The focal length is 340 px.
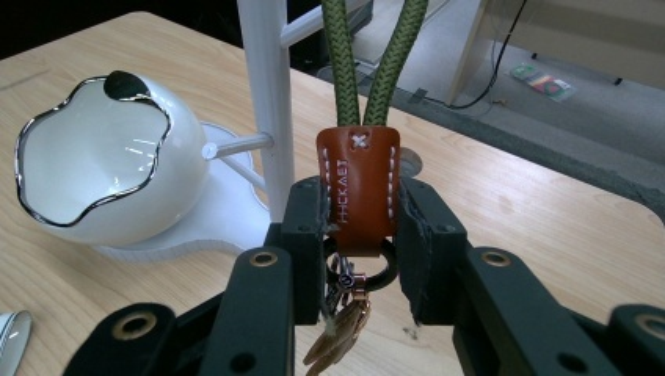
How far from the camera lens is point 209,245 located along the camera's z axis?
287mm

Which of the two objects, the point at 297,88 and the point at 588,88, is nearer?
the point at 297,88

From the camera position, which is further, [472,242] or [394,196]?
[472,242]

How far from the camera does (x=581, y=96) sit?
1588 millimetres

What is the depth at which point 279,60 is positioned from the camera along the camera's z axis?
154mm

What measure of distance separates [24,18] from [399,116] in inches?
38.70

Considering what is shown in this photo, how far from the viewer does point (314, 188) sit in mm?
95

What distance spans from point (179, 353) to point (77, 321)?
0.839ft

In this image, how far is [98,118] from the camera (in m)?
0.287

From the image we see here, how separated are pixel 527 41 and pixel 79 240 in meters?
1.407

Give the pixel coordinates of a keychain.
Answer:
[358, 188]

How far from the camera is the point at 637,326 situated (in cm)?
5.5

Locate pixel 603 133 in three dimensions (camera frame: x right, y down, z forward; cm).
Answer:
(113.7, -22.5, 141.7)

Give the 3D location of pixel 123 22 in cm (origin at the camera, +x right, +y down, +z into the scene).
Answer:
(-34.6, -27.4, 56.1)

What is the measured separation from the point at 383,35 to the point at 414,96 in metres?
0.638

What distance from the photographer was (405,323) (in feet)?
0.839

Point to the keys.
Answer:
(337, 332)

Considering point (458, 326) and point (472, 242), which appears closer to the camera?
point (458, 326)

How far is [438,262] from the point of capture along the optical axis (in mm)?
75
